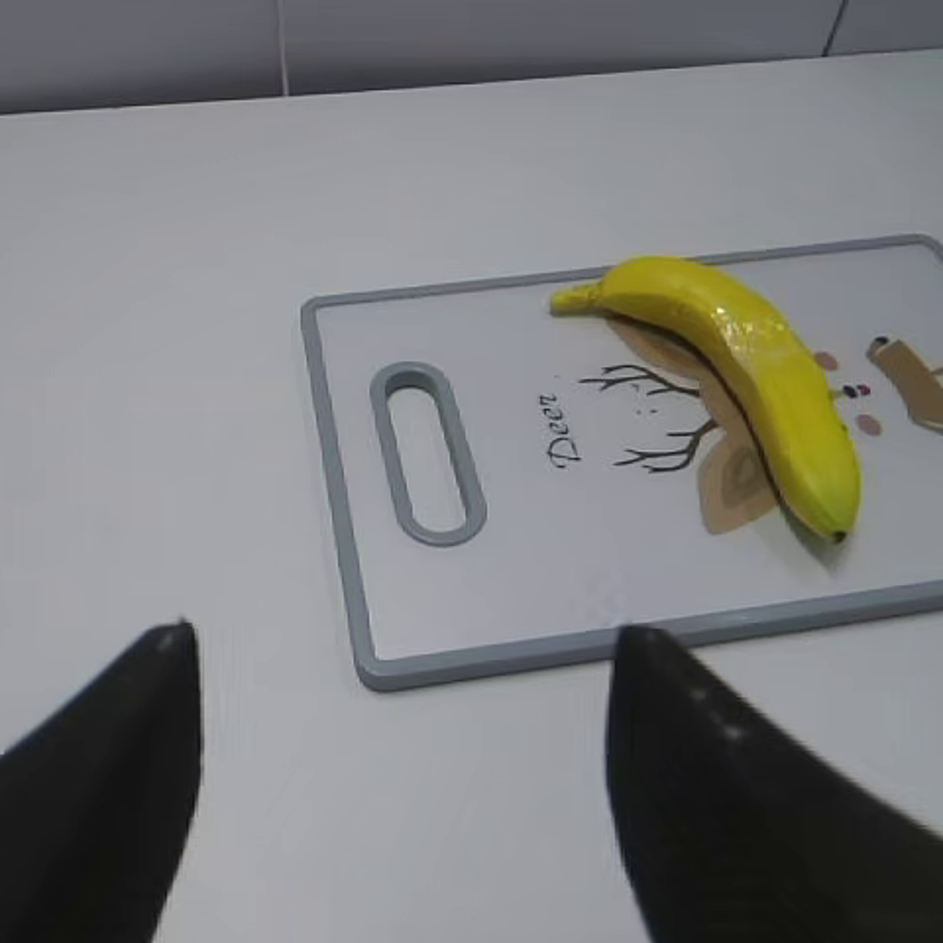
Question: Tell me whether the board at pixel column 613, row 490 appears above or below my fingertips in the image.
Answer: above

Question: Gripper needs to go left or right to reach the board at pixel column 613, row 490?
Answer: right

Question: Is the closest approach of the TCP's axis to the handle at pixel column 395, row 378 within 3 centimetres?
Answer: no

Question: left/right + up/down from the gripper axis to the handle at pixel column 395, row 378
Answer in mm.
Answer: right: 1, down: 64

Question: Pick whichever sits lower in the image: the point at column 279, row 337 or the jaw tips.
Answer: the jaw tips

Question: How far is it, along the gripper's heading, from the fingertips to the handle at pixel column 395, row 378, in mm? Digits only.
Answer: 356

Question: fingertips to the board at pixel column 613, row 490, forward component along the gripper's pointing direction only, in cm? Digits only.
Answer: 29.3

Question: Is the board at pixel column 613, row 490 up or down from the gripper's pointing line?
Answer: down

